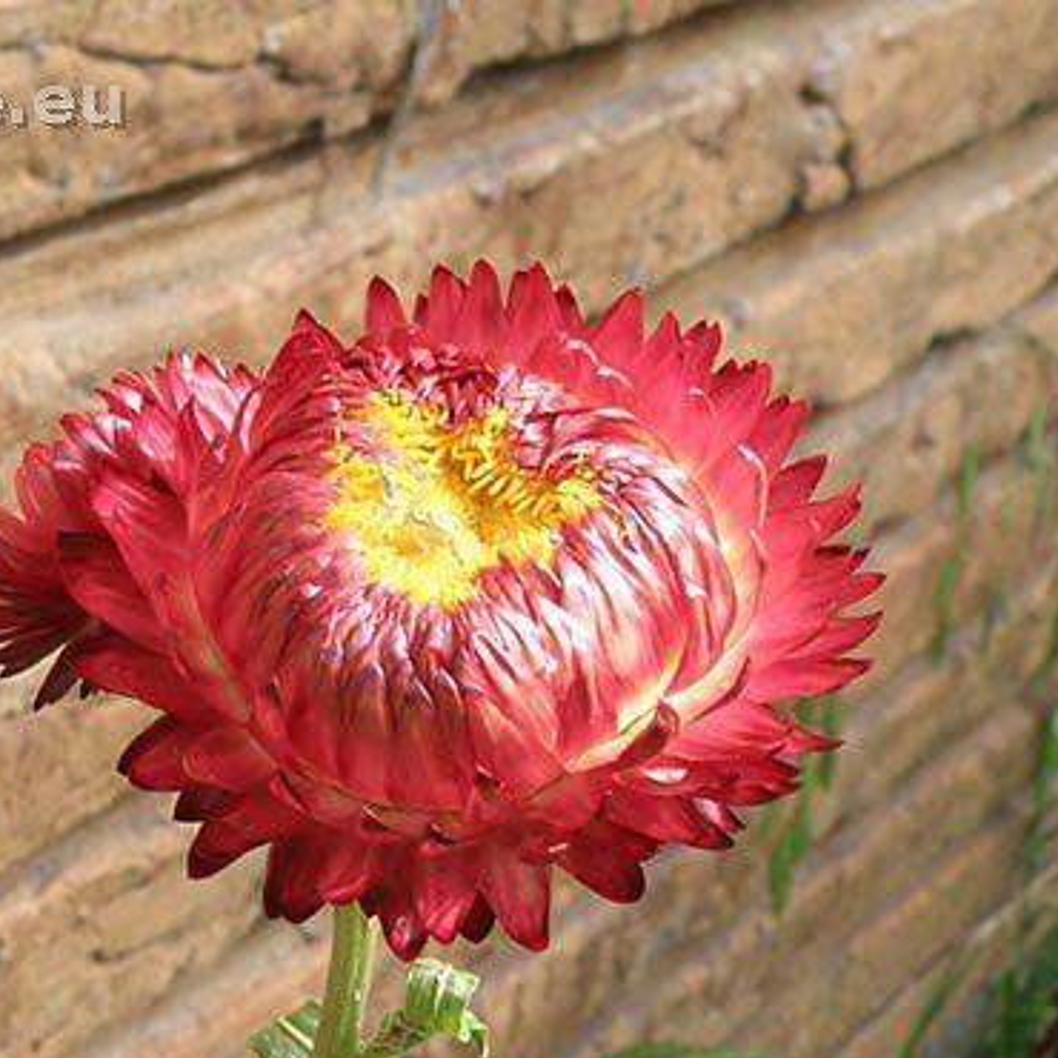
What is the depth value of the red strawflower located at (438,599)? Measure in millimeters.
The depth of the red strawflower located at (438,599) is 286mm.
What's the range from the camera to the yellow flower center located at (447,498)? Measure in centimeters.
In camera coordinates, the yellow flower center located at (447,498) has a depth of 29.2cm.
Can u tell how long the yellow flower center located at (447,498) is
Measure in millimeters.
The estimate for the length of the yellow flower center located at (447,498) is 20mm.
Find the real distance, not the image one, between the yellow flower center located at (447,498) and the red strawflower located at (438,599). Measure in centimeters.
The direct distance between the yellow flower center located at (447,498) and the red strawflower located at (438,599) works out to 1.0cm.
